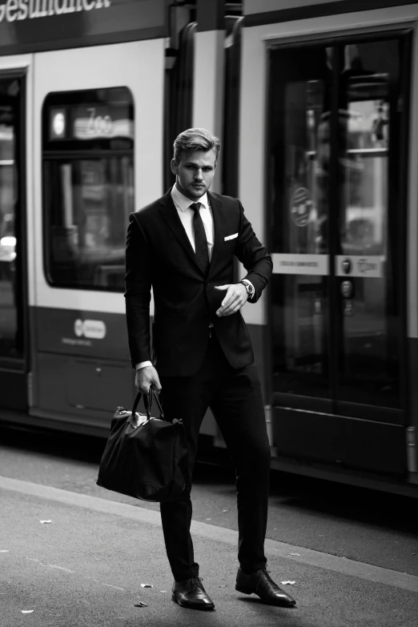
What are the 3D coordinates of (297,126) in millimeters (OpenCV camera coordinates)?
(487, -1028, 10227)

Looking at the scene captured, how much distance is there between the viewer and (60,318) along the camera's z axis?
12.5 metres

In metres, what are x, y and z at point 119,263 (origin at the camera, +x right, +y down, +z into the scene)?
(-0.57, -0.32, 11.94)

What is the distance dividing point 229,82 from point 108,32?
133 centimetres

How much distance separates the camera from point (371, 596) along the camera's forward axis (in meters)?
7.75

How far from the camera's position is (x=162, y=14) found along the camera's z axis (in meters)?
11.3

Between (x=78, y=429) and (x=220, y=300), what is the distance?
17.7 feet

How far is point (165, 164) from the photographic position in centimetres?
1138

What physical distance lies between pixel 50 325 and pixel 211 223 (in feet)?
16.9

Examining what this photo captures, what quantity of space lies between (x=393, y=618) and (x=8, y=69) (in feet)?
22.1

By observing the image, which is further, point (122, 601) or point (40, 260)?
point (40, 260)

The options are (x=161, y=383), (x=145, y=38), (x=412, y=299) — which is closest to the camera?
(x=161, y=383)

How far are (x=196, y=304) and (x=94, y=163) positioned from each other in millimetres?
4903

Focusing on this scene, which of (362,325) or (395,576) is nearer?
(395,576)

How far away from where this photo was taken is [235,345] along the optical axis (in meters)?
7.48

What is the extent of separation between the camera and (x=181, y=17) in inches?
443

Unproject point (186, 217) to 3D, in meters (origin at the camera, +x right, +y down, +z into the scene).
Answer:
(-0.09, -0.39, 7.48)

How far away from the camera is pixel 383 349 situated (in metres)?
9.66

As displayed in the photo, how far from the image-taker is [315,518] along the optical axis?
10175 millimetres

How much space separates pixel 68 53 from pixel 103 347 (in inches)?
77.4

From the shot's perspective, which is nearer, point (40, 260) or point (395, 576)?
point (395, 576)

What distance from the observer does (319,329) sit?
1015 centimetres

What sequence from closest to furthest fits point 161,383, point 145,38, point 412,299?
point 161,383
point 412,299
point 145,38
